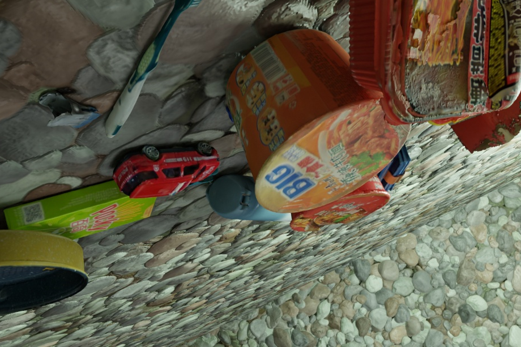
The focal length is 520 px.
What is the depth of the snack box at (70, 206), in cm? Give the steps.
Edge pixels: (4, 215), (155, 197)
Actual span ≈ 16.9 cm
Span in the image = √((155 - 4)² + (215 - 197)²) = 152 px
Depth = focal length × actual span / span in the image = 520 × 16.9 / 152 = 57.8 cm
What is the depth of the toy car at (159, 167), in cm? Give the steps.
Edge pixels: (113, 173), (219, 164)
Actual span ≈ 11.5 cm
Span in the image = √((219 - 113)² + (173 - 164)²) = 106 px
Depth = focal length × actual span / span in the image = 520 × 11.5 / 106 = 56.4 cm
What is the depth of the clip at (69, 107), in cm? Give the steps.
Edge pixels: (39, 96), (94, 120)
Actual span ≈ 4.7 cm
Span in the image = √((94 - 39)² + (120 - 96)²) = 60 px
Depth = focal length × actual span / span in the image = 520 × 4.7 / 60 = 40.7 cm
